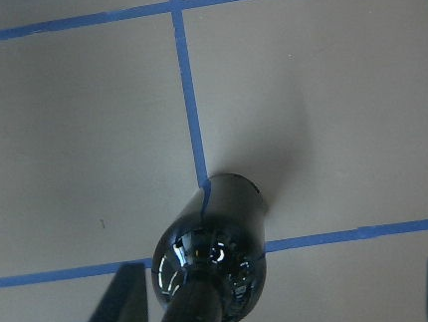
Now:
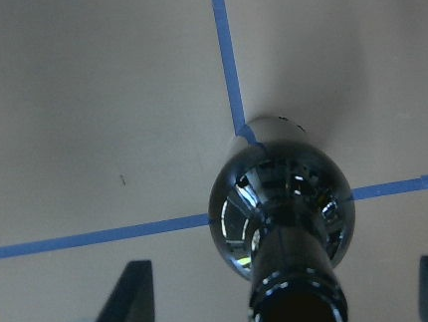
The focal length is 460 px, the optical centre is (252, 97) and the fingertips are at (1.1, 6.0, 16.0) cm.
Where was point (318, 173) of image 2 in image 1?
[236, 241]
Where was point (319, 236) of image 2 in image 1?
[222, 294]
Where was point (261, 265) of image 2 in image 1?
[165, 317]
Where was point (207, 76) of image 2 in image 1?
[176, 137]
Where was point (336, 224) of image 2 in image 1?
[249, 278]
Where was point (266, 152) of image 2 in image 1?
[202, 220]
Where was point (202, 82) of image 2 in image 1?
[171, 142]
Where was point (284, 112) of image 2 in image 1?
[240, 169]
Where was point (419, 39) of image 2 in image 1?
[356, 110]
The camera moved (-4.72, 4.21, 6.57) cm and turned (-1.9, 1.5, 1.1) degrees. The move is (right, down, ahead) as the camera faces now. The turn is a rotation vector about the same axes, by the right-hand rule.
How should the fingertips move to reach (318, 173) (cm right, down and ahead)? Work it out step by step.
In image 1: (236, 241)
Lens distortion: small
Without the rotation = (236, 241) rotated by (1.9, -1.5, -1.1) degrees = (227, 225)
Parallax in x = 227 - 318 = -91 px
Pixels from centre = 227 - 252 = -25 px
Depth = (focal length * move right - pixels from centre * move ahead) / parallax = (460 * (-4.72) - (-25) * 6.57) / (-91) = (-2171.2 - (-164.25)) / (-91) = -2006.95 / (-91) = 22.1 cm
Right of the camera = (x - centre x) * depth / focal length = (318 - 252) * 22.1 / 460 = 3.2 cm
Down from the camera = (y - centre y) * depth / focal length = (173 - 97) * 22.1 / 460 = 3.7 cm
From the fingertips = (right, down, depth) - fingertips = (3.2, 3.7, 22.1) - (1.1, 6.0, 16.0) = (2.1, -2.3, 6.1) cm
Would the fingertips close on that exact spot? no
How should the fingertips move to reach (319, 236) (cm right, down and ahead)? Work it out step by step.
In image 1: (222, 294)
Lens distortion: small
Without the rotation = (222, 294) rotated by (1.9, -1.5, -1.1) degrees = (214, 277)
Parallax in x = 214 - 319 = -105 px
Pixels from centre = 214 - 252 = -38 px
Depth = (focal length * move right - pixels from centre * move ahead) / parallax = (460 * (-4.72) - (-38) * 6.57) / (-105) = (-2171.2 - (-249.66)) / (-105) = -1921.54 / (-105) = 18.3 cm
Right of the camera = (x - centre x) * depth / focal length = (319 - 252) * 18.3 / 460 = 2.7 cm
Down from the camera = (y - centre y) * depth / focal length = (236 - 97) * 18.3 / 460 = 5.5 cm
From the fingertips = (right, down, depth) - fingertips = (2.7, 5.5, 18.3) - (1.1, 6.0, 16.0) = (1.6, -0.5, 2.3) cm
Would the fingertips close on that exact spot? no
